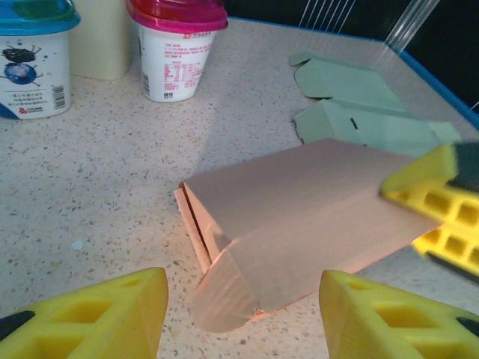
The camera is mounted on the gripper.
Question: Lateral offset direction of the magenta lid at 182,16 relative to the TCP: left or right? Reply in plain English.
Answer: Horizontally, the magenta lid at 182,16 is offset from the gripper to the left.

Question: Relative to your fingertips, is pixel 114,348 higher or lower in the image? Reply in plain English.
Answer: Pixel 114,348 is lower in the image.

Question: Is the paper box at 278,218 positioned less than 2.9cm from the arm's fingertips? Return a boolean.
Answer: False

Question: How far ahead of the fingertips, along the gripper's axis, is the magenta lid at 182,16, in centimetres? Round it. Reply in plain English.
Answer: Looking down the gripper's axis, the fingertips are behind the magenta lid at 182,16 by 23cm.

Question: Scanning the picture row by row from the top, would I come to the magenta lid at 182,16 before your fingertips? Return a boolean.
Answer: True.

